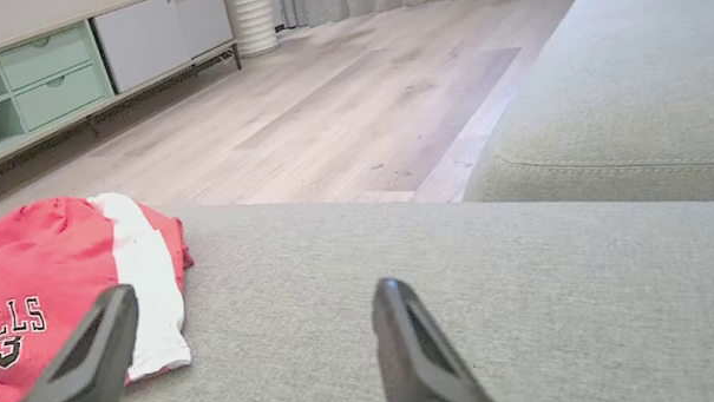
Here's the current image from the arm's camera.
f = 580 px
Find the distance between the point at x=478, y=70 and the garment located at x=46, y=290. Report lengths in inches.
77.7 inches
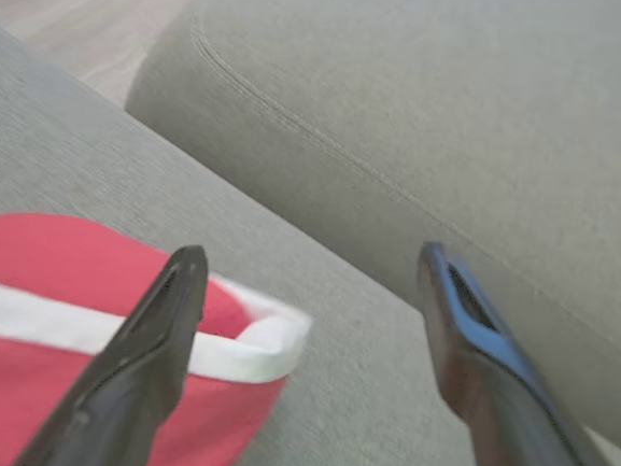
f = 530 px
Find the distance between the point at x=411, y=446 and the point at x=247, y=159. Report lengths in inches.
9.6 inches
